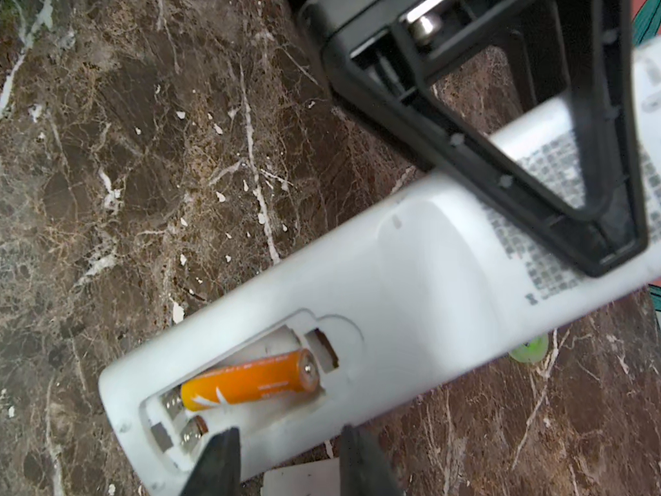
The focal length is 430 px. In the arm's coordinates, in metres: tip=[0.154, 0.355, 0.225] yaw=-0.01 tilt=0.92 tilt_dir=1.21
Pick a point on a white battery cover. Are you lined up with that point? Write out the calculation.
White battery cover: pixel (299, 487)
Spot straight below the gripper: (143, 413)
Error right in the image ≈ 0.106 m
Error up in the image ≈ -0.046 m
Image right, in the arm's axes = (cos(yaw), sin(yaw)) = (cos(-0.01), sin(-0.01)) = (1.000, -0.010)
Image up, in the arm's axes = (-sin(yaw), cos(yaw)) = (0.010, 1.000)
Move = error right × image right + error up × image up = 0.106 × (1.000, -0.010) + (-0.046) × (0.010, 1.000) = (0.106, -0.047) m
Target = tip + move = (0.154, 0.355) + (0.106, -0.047) = (0.260, 0.308) m
Length of the move = √(0.106² + (-0.047)²) = 0.116 m
Lined up (within 0.02 m)? 0.116 ≥ 0.02, so no
